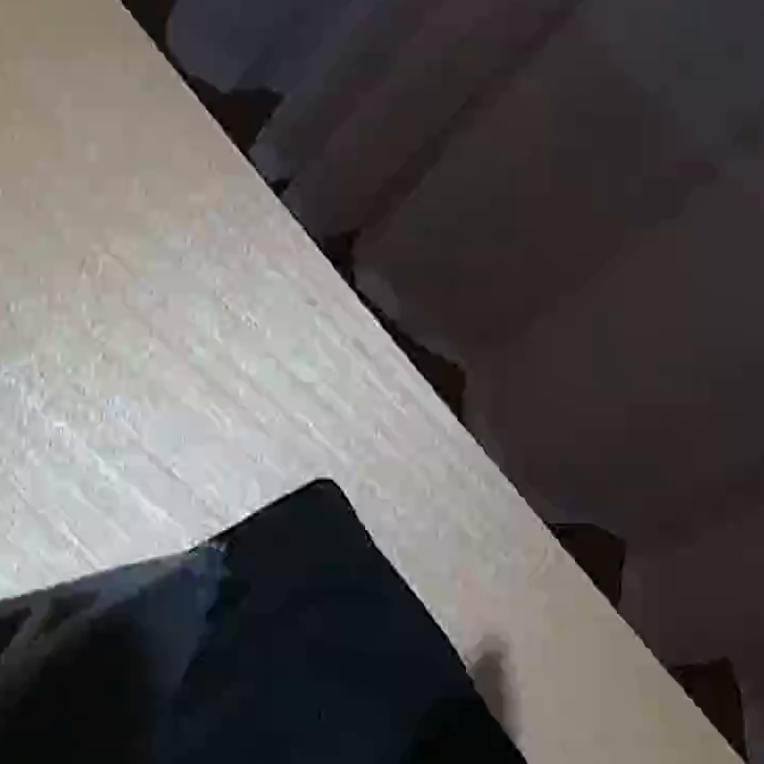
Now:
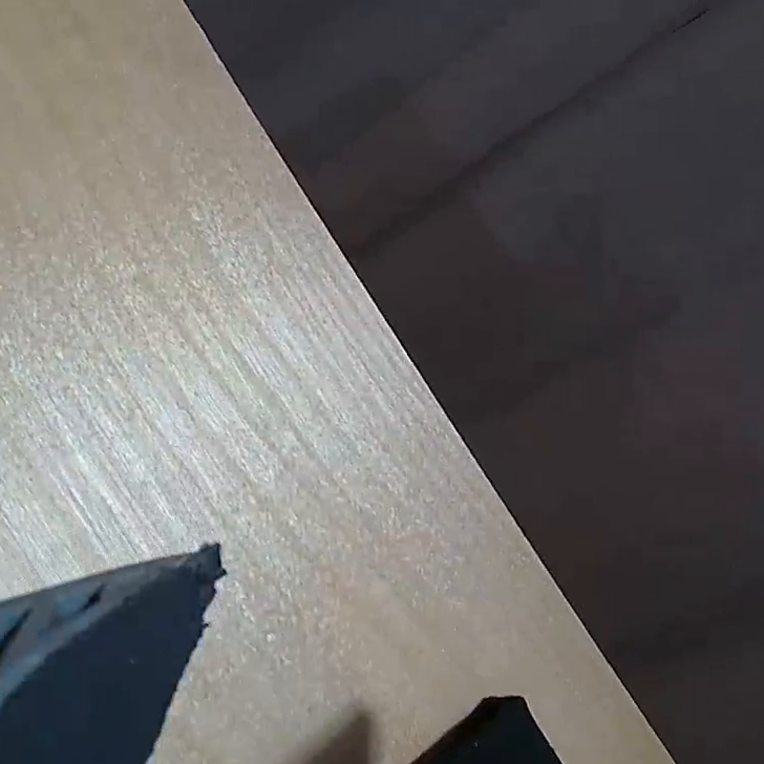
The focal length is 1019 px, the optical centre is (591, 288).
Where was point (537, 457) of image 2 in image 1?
[682, 275]
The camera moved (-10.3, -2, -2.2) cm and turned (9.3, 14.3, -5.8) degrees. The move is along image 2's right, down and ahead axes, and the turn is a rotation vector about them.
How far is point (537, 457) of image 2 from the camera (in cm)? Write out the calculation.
Match in image 1: (682, 275)
Lens distortion: small
Without the rotation = (682, 275) rotated by (-9.3, -14.3, 5.8) degrees = (418, 439)
Shift in x = 418 − 537 = -119 px
Pixels from centre = 418 − 591 = -173 px
Depth = (focal length × move right − pixels from centre × move ahead) / shift = (1019 × (-10.3) − (-173) × (-2.2)) / (-119) = (-10495.7 − 380.6) / (-119) = -10876.3 / (-119) = 91.4 cm
